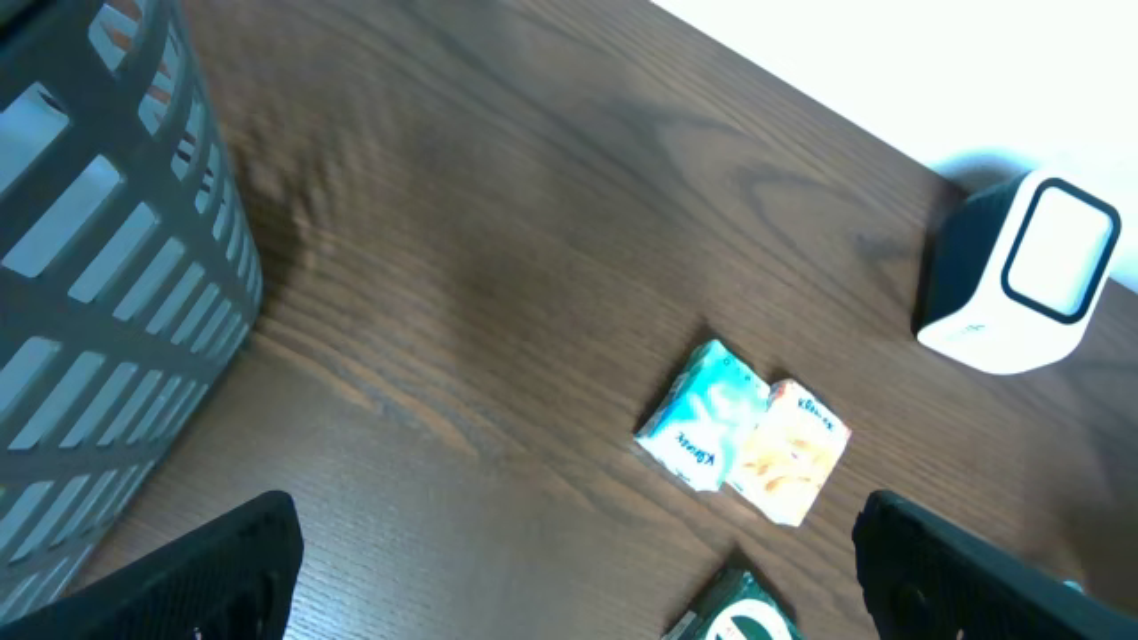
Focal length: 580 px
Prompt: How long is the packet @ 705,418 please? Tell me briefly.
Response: Roughly 7.7 cm.

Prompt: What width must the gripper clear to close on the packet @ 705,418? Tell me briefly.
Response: Approximately 5.0 cm.

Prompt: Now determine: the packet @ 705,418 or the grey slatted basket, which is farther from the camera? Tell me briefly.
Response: The packet is the farther one.

